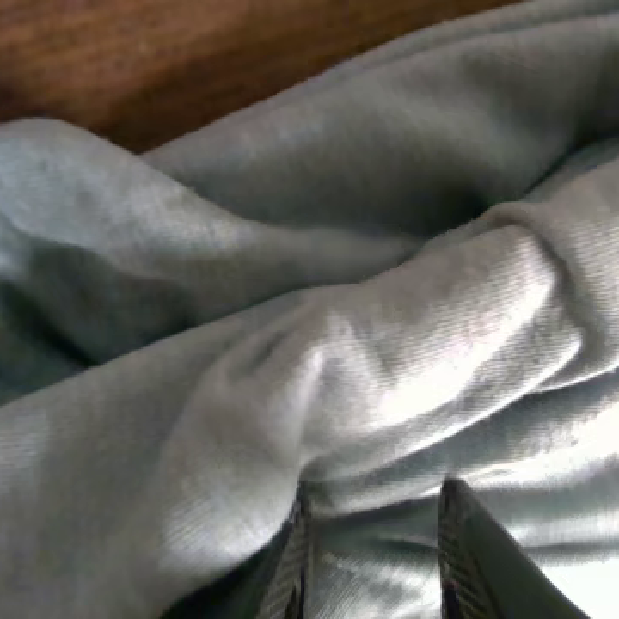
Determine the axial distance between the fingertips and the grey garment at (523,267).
1.3 centimeters

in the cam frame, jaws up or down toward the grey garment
up

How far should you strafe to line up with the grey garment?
2.4 centimeters to the right

